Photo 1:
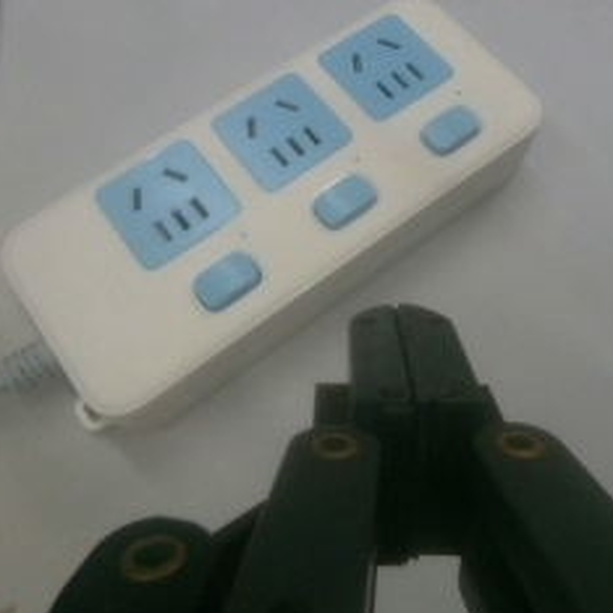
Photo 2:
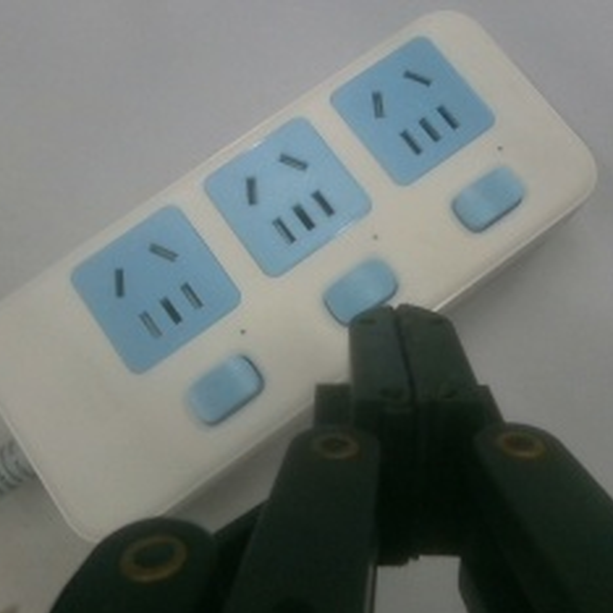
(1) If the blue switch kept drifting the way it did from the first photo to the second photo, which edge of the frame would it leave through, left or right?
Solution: right
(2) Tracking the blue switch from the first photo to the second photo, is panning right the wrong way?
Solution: no
